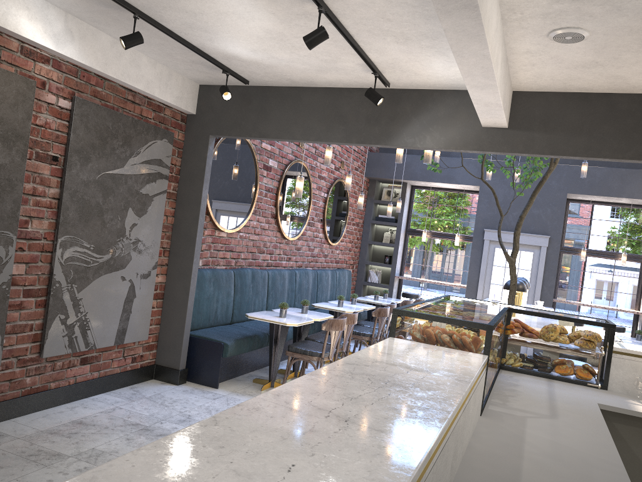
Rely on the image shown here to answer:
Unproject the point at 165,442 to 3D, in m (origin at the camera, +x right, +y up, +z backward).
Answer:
(-0.32, -0.40, -1.14)

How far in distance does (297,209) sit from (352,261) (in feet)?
10.1

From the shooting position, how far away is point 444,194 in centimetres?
1130

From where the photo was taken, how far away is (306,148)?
27.6 ft

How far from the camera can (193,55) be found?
4.65m

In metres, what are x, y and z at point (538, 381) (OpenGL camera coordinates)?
(1.47, -0.92, -3.76)

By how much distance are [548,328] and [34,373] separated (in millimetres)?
3848

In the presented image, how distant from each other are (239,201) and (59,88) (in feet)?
9.25

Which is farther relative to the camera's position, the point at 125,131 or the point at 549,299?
the point at 549,299

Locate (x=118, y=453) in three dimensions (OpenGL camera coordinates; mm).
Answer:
(-1372, -1400, -3762)

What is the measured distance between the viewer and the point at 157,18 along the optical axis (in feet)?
12.8

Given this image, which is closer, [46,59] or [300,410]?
[300,410]

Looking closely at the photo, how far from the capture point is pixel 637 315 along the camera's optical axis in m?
9.95

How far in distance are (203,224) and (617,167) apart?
8118mm

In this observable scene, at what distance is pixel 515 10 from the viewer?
3.07 metres

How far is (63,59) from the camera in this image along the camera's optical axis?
4.17m

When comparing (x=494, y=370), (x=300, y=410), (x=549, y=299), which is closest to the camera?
(x=300, y=410)

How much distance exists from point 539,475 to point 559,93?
10.7 ft

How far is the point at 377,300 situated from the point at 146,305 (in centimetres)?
466

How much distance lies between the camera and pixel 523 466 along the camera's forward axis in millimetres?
2117

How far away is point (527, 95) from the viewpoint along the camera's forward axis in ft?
14.5

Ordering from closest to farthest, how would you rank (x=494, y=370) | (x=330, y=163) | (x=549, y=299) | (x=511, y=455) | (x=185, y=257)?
1. (x=511, y=455)
2. (x=494, y=370)
3. (x=185, y=257)
4. (x=330, y=163)
5. (x=549, y=299)

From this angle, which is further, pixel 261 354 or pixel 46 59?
pixel 261 354
